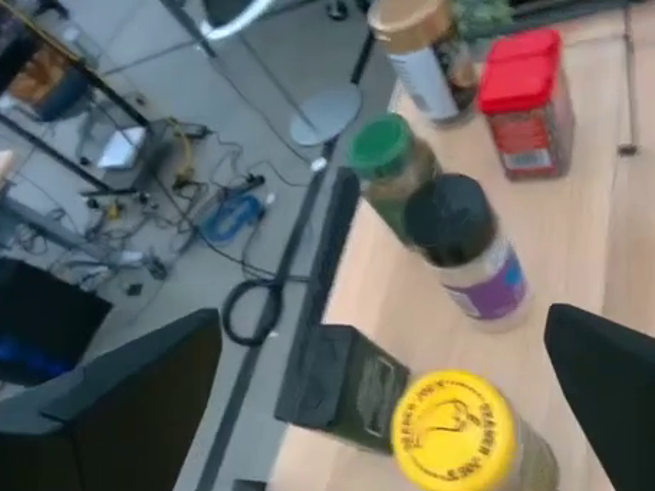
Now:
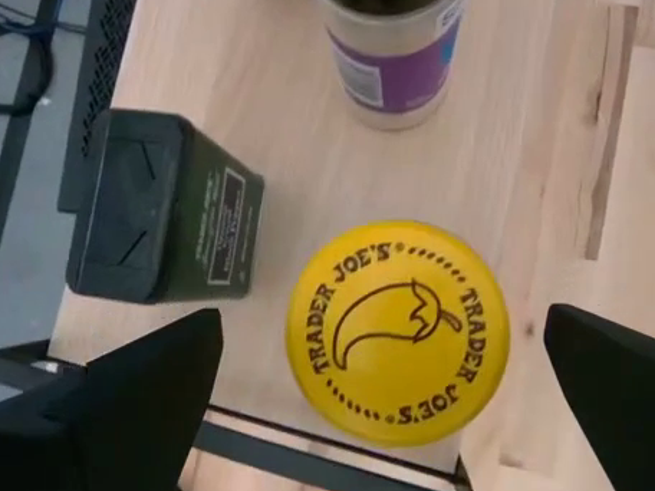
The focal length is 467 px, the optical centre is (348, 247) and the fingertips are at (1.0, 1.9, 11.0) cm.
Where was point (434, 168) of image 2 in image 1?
[530, 357]
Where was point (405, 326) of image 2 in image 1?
[451, 423]
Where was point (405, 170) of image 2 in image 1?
[509, 359]
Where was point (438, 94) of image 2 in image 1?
[521, 306]
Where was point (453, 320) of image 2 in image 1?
[475, 420]
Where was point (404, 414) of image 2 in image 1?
[450, 474]
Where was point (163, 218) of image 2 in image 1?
[339, 383]
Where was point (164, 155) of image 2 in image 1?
[342, 347]
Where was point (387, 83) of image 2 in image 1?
[475, 301]
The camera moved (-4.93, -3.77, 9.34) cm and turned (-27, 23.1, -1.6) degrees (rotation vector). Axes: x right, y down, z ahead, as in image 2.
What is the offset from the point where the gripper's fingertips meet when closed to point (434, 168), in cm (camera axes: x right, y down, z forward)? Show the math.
Same point in image 1: (530, 357)
Lens distortion: small
With the camera's turn undone = (530, 357) rotated by (27, -23.1, 1.6) degrees = (330, 132)
Disparity in x = 330 - 434 = -104 px
Pixels from centre = 330 - 348 = -18 px
Depth = (focal length × move right - pixels from centre × move ahead) / disparity = (467 × (-4.93) - (-18) × 9.34) / (-104) = (-2302.31 - (-168.12)) / (-104) = -2134.19 / (-104) = 20.5 cm
Right of the camera = (x - centre x) × depth / focal length = (434 - 348) × 20.5 / 467 = 3.8 cm
Down from the camera = (y - centre y) × depth / focal length = (168 - 247) × 20.5 / 467 = -3.5 cm
From the fingertips = (right, down, depth) - fingertips = (3.8, -3.5, 20.5) - (1.0, 1.9, 11.0) = (2.8, -5.4, 9.5) cm
Between the fingers? no
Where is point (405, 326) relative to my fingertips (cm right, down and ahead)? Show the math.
Same point in image 1: (451, 423)
Lens distortion: small
With the camera's turn undone = (451, 423) rotated by (27, -23.1, 1.6) degrees = (254, 192)
Disparity in x = 254 - 405 = -151 px
Pixels from centre = 254 - 348 = -94 px
Depth = (focal length × move right - pixels from centre × move ahead) / disparity = (467 × (-4.93) - (-94) × 9.34) / (-151) = (-2302.31 - (-877.96)) / (-151) = -1424.35 / (-151) = 9.4 cm
Right of the camera = (x - centre x) × depth / focal length = (405 - 348) × 9.4 / 467 = 1.1 cm
Down from the camera = (y - centre y) × depth / focal length = (326 - 247) × 9.4 / 467 = 1.6 cm
From the fingertips = (right, down, depth) - fingertips = (1.1, 1.6, 9.4) - (1.0, 1.9, 11.0) = (0.1, -0.3, -1.6) cm
Between the fingers? yes
